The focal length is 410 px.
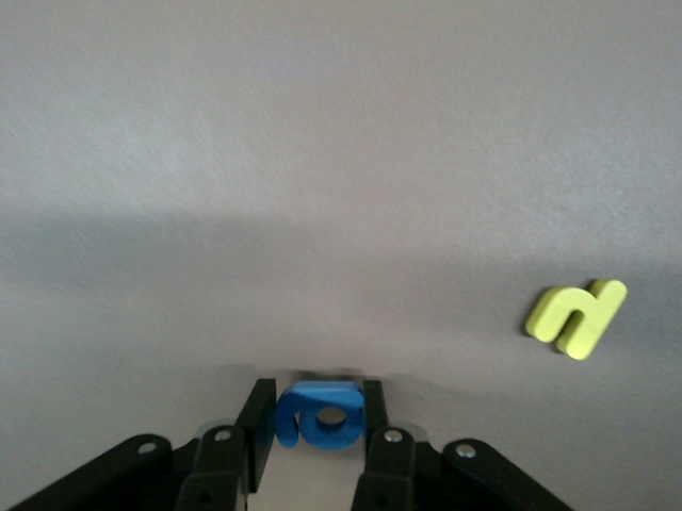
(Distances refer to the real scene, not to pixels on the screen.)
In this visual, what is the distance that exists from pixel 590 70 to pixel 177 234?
17.5 centimetres

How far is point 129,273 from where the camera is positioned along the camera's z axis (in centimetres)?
17.4

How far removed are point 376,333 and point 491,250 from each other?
0.057m

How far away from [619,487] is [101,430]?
22.1 centimetres

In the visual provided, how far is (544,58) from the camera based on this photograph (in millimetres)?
156

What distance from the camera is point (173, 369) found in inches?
6.94

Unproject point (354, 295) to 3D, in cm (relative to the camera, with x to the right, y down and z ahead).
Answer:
(0.4, 1.4, 16.8)

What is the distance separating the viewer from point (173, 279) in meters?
0.173

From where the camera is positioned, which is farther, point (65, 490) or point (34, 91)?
point (34, 91)

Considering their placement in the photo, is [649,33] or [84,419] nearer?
[649,33]

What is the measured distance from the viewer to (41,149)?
173 mm

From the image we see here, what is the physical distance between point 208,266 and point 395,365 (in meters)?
0.088

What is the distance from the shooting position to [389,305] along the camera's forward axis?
168 mm

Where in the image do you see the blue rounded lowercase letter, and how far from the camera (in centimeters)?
(319, 416), 16.1 centimeters

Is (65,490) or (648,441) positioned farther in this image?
(648,441)

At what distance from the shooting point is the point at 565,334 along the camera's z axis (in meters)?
0.160

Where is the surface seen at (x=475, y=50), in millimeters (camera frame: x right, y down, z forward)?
(50, -80, 157)

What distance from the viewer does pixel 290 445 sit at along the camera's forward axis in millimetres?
149
